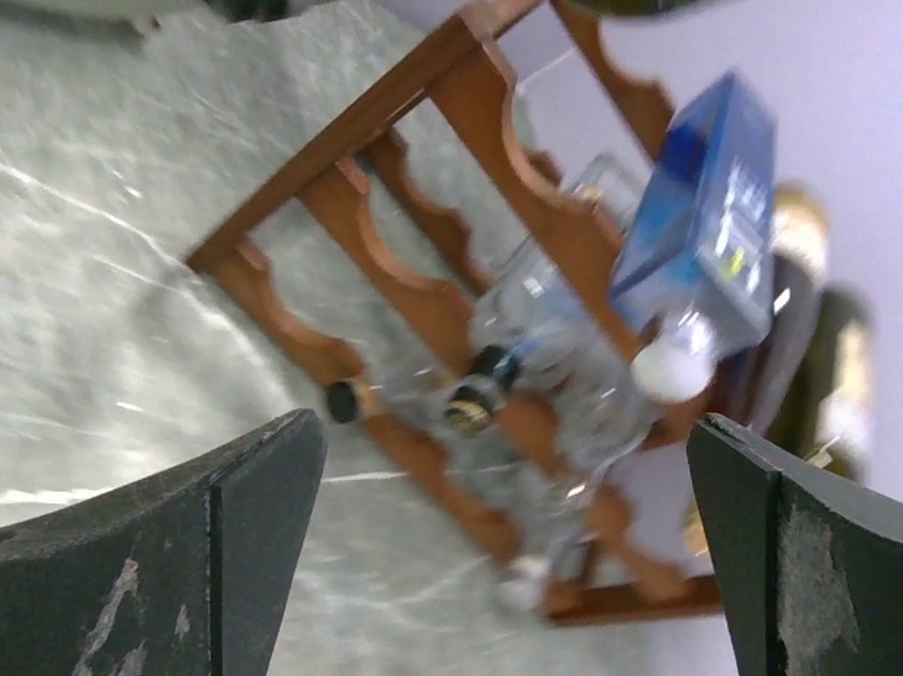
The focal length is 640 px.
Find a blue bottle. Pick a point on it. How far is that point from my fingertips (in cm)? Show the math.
Where the fingertips would meet: pixel (505, 428), depth ~ 14.9 cm
Blue bottle: pixel (692, 274), depth ~ 27.9 cm
Forward = object depth - fingertip depth = 27.9 - 14.9 = 13.0 cm
Right of the fingertips ~ 7.8 cm
Down from the fingertips ~ -5.1 cm
Straight-line distance = sqrt(forward**2 + right**2 + down**2) = sqrt(13.0**2 + 7.8**2 + (-5.1)**2) = 16.0 cm
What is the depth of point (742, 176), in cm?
36.6
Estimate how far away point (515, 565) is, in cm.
49.5
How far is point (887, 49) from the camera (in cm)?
60.7
